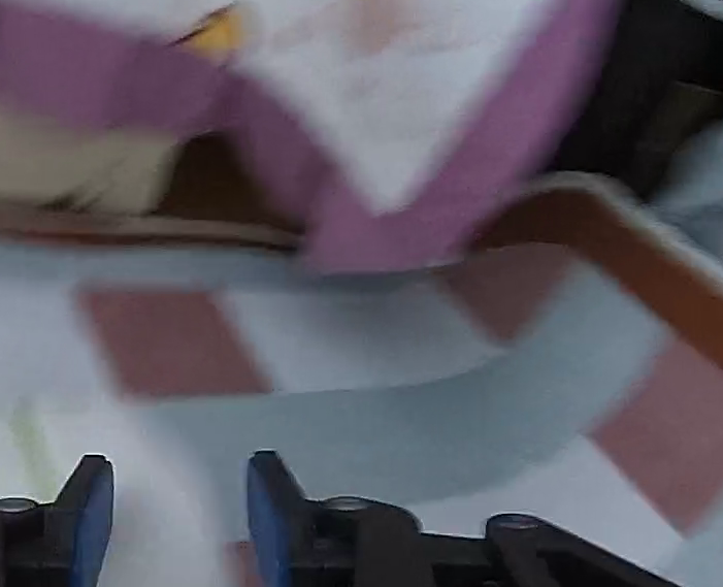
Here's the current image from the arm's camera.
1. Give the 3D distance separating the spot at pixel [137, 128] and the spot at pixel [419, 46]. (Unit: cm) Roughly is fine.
Approximately 12 cm.
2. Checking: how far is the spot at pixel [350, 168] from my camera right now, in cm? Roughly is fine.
Approximately 32 cm.
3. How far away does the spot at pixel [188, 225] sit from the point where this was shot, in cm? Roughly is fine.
Approximately 33 cm.
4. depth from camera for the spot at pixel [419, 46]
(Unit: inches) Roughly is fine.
Approximately 12 in.
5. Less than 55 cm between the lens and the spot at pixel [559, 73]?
Yes.
